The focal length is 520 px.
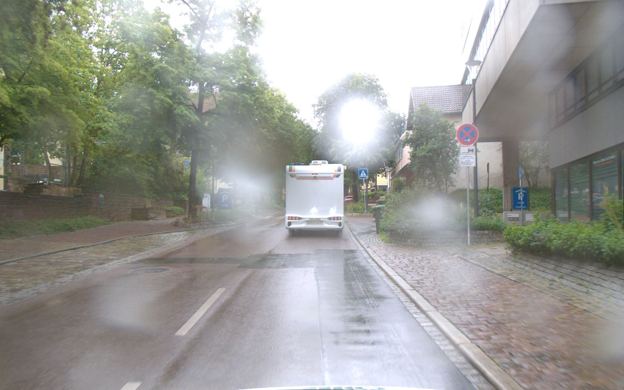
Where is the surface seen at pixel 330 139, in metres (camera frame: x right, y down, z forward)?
(1.18, -4.35, 45.80)

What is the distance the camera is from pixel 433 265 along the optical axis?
37.2 feet

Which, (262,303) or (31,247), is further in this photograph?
(31,247)

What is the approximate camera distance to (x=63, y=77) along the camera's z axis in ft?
56.2

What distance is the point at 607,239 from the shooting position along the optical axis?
7627 mm

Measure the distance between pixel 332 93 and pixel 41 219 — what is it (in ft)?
99.0

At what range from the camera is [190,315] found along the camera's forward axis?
6.89 meters

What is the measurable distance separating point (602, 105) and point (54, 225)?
19.3 metres

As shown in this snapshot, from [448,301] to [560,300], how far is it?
4.95ft

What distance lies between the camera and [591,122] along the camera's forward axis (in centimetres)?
1699

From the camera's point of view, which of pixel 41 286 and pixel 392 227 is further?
pixel 392 227

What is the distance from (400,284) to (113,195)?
2139 centimetres

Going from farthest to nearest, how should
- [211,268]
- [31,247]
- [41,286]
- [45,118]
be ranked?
[45,118] → [31,247] → [211,268] → [41,286]

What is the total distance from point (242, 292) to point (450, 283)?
3.52m

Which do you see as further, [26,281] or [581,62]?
[581,62]

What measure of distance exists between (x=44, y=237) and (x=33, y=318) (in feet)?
41.6

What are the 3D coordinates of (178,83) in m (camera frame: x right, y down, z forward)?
(-5.98, -4.48, 22.70)

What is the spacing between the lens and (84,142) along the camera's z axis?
1974 centimetres

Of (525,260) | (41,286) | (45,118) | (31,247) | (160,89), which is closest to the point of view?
(41,286)

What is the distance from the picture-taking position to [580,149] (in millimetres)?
18166

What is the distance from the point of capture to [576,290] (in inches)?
304

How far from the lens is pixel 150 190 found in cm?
3536

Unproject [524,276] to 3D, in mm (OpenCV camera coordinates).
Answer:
(3587, 1391, 9083)
